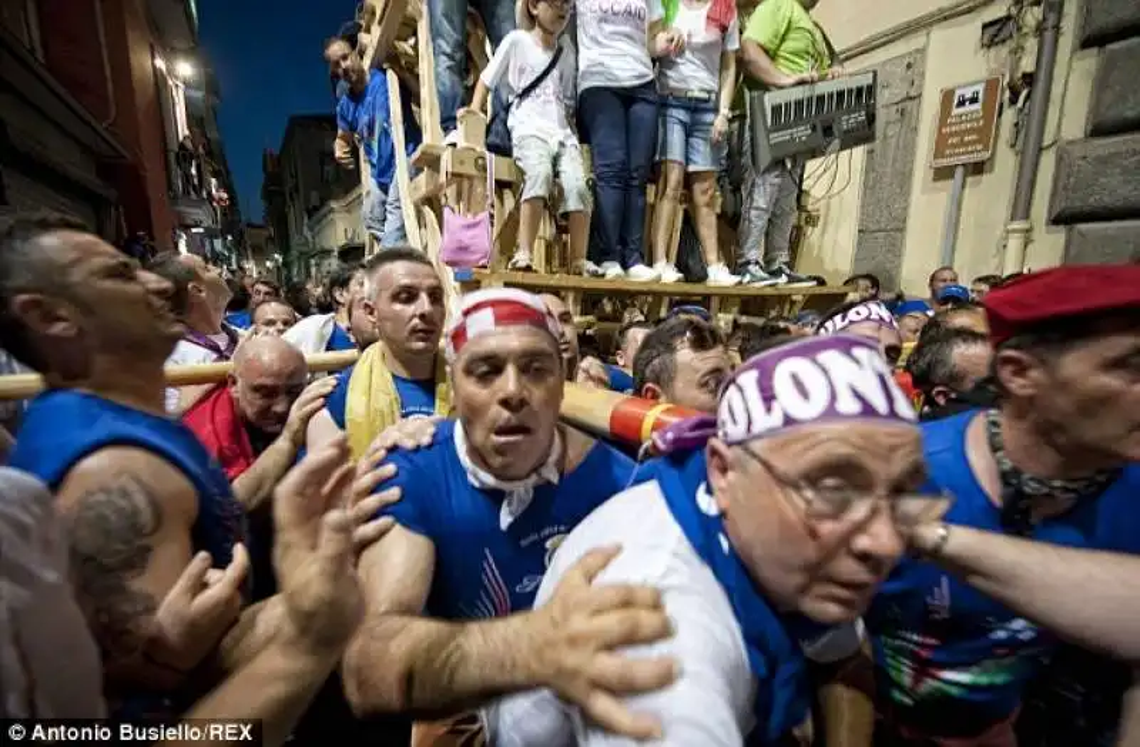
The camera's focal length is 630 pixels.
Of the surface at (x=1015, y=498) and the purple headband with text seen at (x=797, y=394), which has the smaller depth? purple headband with text seen at (x=797, y=394)
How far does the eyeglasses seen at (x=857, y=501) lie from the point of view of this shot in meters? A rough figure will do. 0.54
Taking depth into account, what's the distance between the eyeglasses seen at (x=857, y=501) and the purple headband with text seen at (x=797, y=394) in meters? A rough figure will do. 0.10
